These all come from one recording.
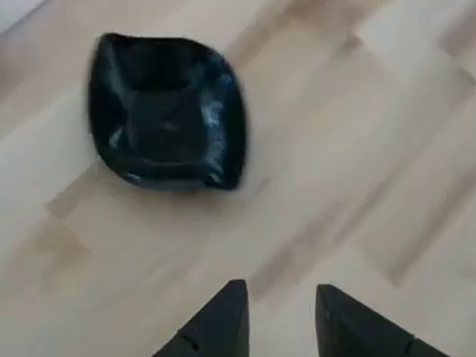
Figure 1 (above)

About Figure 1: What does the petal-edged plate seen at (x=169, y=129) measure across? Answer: 8.3 cm
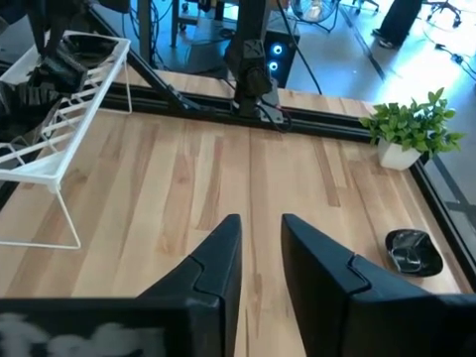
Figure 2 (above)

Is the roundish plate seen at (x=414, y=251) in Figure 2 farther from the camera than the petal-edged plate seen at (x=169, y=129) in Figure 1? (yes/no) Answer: yes
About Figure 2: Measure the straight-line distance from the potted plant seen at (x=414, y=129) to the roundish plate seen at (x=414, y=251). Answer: 22.3 cm
